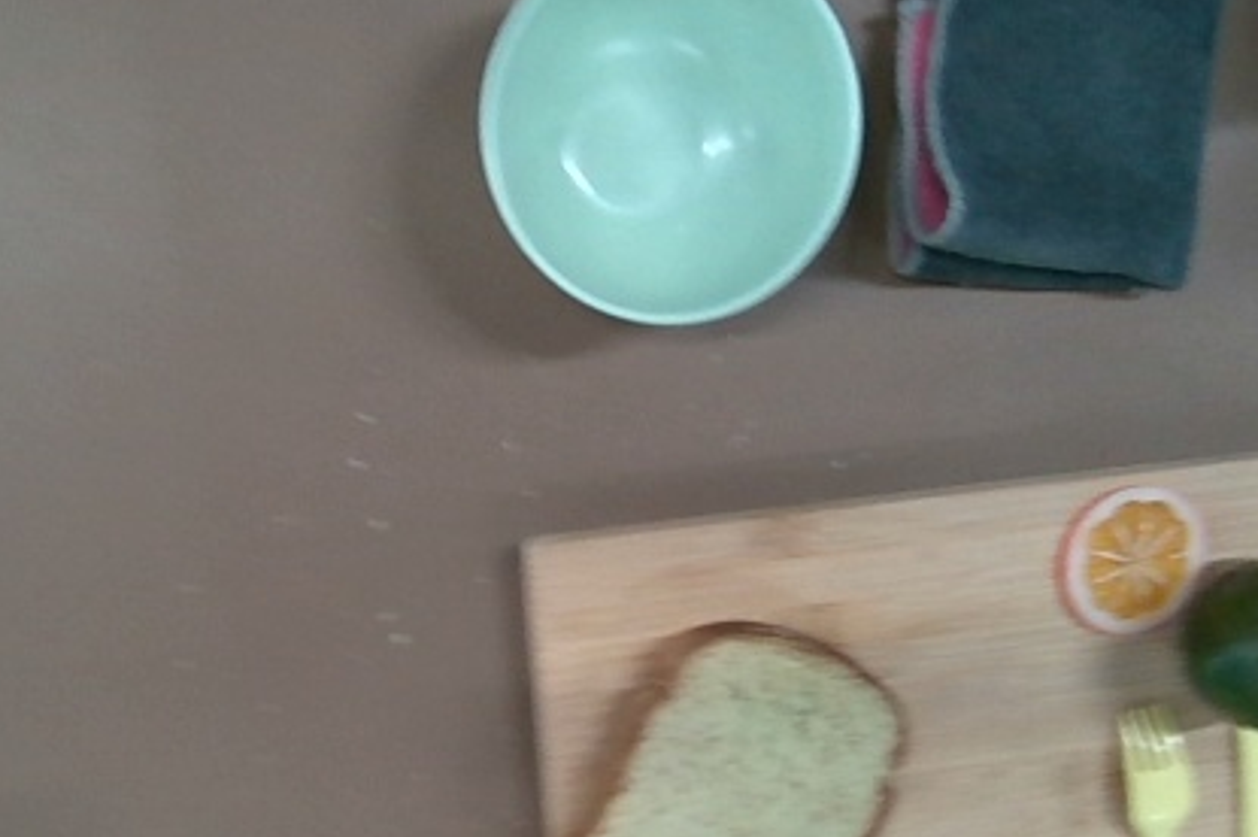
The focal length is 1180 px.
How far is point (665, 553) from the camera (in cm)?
43.5
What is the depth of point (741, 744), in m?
0.437
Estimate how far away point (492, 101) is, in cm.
36.1
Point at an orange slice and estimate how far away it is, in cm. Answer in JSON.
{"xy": [1132, 550], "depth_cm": 44.8}
